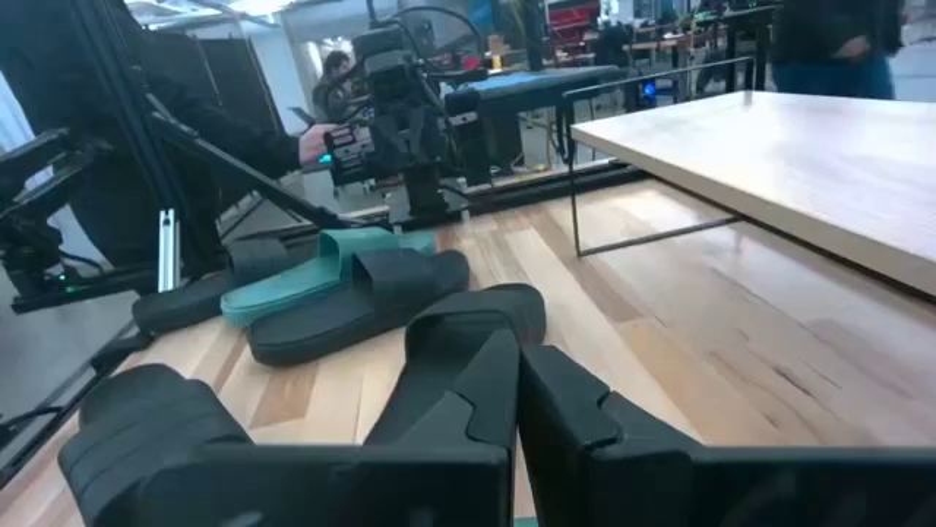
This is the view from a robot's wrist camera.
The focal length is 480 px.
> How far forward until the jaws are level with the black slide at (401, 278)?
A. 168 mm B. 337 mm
B
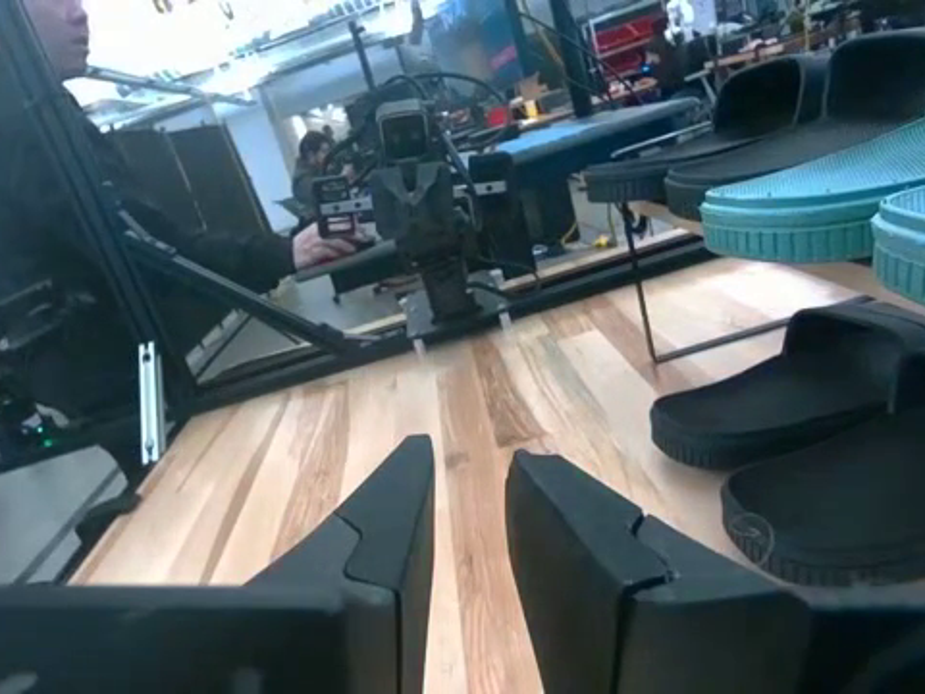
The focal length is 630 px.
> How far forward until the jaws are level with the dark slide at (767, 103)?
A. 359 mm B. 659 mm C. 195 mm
A
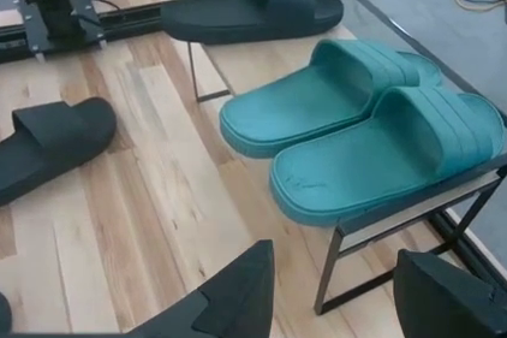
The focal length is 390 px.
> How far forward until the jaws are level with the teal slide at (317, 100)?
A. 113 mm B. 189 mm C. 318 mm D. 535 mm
C
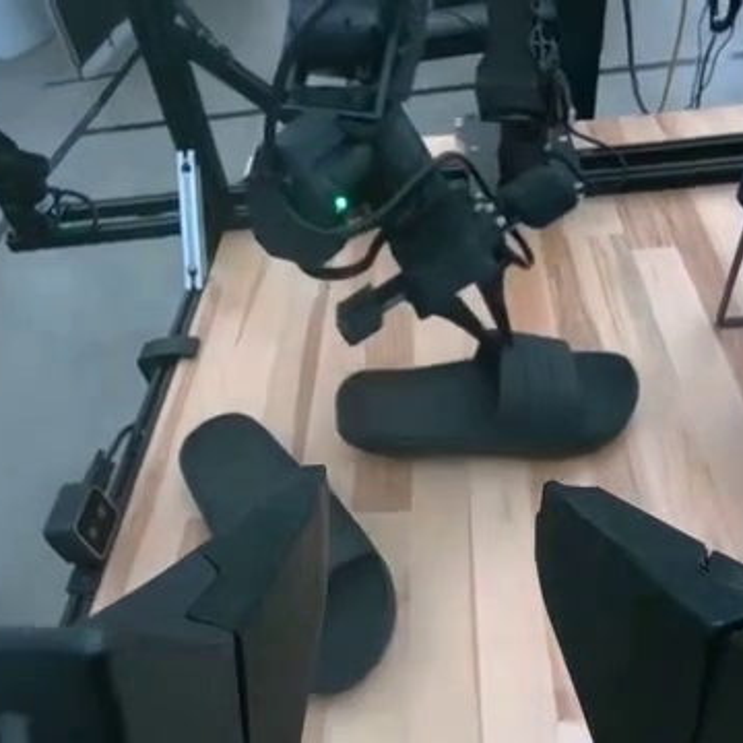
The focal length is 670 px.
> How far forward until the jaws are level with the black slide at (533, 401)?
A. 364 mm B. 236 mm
A
